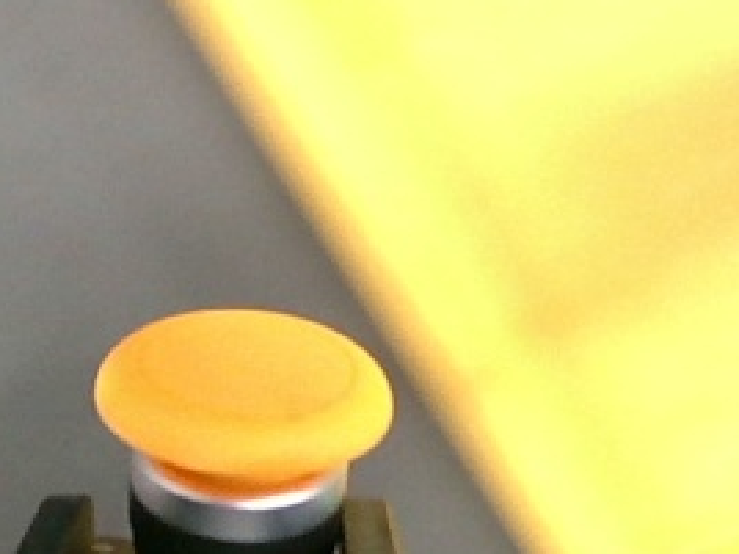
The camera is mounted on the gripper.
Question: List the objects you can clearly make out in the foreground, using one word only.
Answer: Button

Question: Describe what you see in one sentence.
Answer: A mushroom-shaped orange-yellow push button with a metal collar stands in front of a blurry background that is grey on the left and bright yellow on the right.

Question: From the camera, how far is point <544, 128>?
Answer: 29.0cm.

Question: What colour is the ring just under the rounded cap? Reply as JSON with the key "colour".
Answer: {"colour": "silver"}

